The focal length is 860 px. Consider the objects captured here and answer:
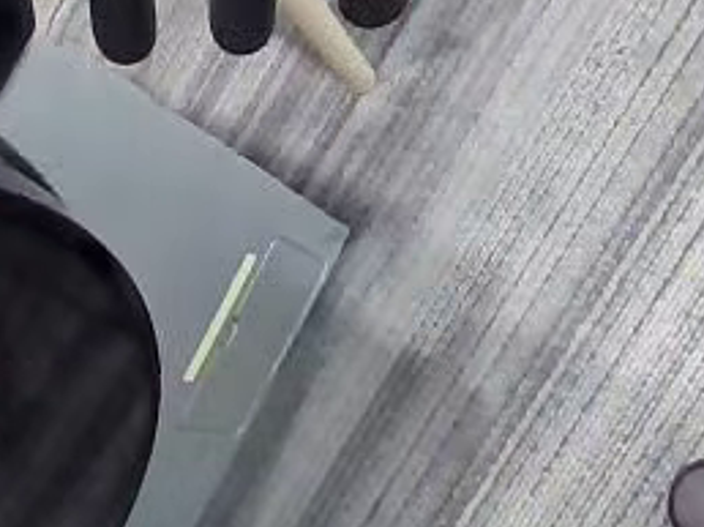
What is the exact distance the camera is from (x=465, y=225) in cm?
65.5

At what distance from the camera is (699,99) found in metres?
0.64

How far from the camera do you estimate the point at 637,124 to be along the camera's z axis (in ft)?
2.11

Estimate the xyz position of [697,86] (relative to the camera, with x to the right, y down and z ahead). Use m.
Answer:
(0.215, -0.118, 0.639)

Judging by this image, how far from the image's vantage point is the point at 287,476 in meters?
0.65

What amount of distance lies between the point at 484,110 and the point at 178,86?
264 mm

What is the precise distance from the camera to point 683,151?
2.075ft

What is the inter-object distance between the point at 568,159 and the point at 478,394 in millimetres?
171

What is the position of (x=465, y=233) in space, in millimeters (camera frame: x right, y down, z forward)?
(75, -22, 654)

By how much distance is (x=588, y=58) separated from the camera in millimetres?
660

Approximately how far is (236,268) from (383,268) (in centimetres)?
16.2

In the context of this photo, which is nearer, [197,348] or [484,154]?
[197,348]

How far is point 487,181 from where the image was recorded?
658 millimetres

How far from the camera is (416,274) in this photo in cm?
65.5

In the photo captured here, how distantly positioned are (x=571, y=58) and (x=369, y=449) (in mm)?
308

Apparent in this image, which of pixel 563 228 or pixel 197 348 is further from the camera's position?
pixel 563 228
